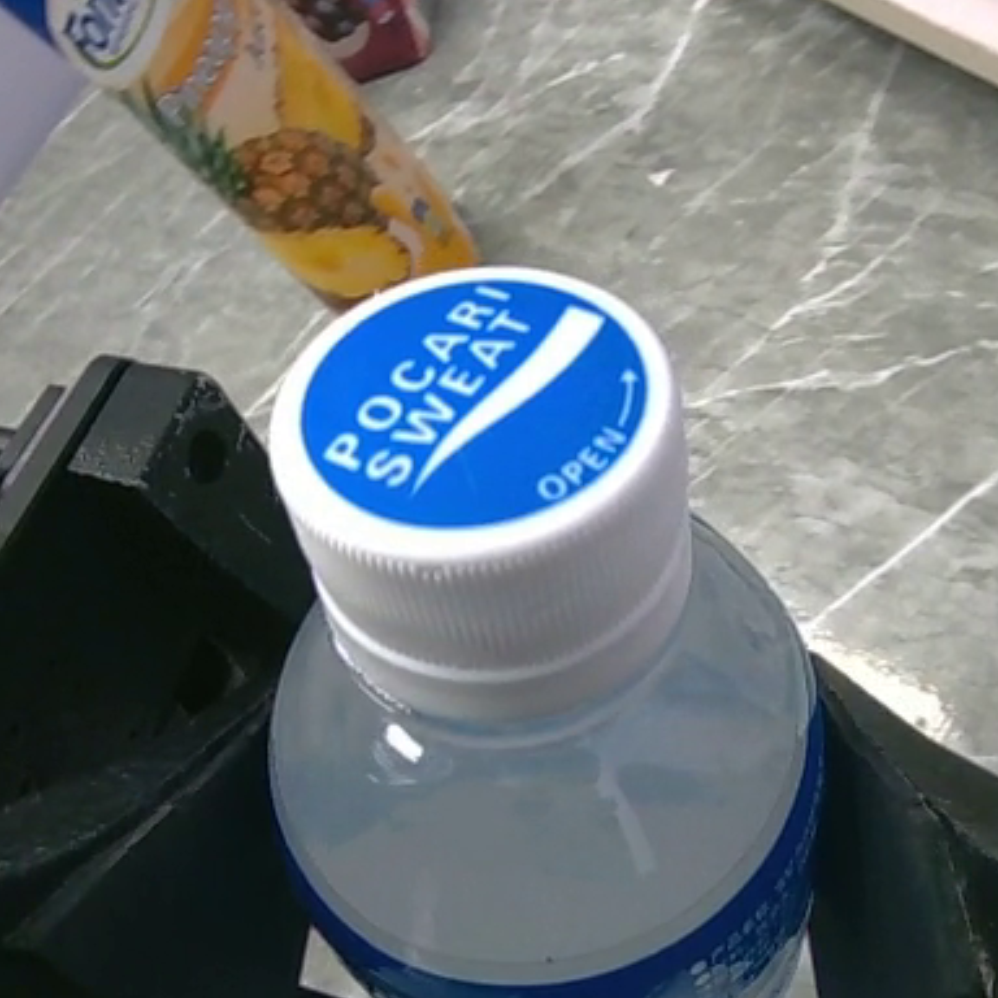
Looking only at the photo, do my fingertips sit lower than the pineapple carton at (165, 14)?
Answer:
Yes.
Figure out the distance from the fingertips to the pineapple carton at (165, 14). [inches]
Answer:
That's about 12.3 inches.
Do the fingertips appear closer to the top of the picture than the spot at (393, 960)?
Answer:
Yes.
